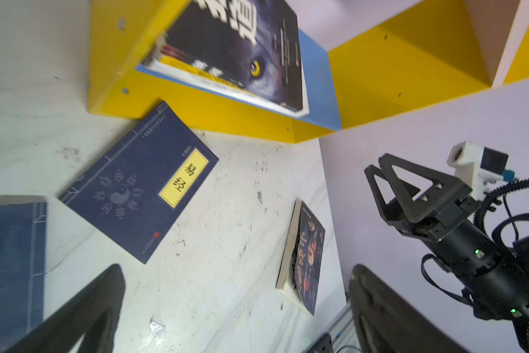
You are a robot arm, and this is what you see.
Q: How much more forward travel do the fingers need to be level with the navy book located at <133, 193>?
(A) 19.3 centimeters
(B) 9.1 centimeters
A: (A)
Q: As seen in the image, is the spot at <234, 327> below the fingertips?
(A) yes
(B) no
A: (A)
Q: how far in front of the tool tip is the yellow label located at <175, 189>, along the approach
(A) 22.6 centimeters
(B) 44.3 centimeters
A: (A)
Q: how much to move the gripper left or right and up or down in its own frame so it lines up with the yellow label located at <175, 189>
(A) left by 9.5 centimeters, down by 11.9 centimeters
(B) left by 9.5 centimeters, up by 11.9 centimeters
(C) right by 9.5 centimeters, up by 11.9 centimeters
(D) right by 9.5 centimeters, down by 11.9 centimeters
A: (A)
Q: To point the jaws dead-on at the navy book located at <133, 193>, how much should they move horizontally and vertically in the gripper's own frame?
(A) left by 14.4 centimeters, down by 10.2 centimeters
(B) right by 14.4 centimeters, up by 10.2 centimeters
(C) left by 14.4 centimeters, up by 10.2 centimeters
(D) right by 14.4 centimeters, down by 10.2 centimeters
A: (A)
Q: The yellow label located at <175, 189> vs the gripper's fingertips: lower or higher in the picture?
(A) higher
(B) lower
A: (A)
